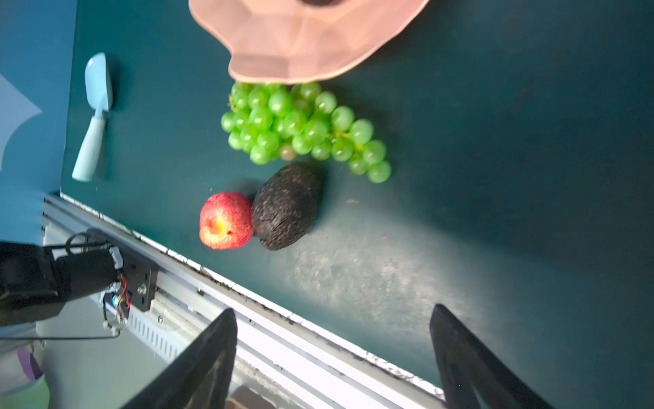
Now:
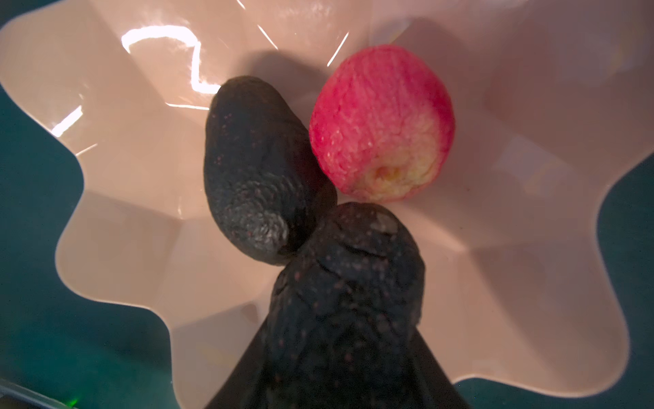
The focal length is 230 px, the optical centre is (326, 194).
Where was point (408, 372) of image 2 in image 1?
on the gripper
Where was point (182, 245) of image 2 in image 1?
[246, 19]
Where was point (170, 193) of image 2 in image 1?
out of view
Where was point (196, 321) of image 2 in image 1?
[244, 50]
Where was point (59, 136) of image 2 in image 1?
out of view
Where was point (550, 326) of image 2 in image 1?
out of view
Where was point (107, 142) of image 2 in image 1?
out of view
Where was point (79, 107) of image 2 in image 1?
out of view
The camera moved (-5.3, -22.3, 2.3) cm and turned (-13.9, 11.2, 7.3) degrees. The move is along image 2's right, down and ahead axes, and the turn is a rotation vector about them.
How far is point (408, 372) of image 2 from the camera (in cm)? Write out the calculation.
Match in image 1: it moves with the camera, so can't triangulate
Estimated depth: about 6.1 cm
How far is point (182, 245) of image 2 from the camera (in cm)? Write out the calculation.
Match in image 1: (246, 19)
Lens distortion: small, but non-square pixels can throw off triangulation
Estimated depth: about 13.8 cm
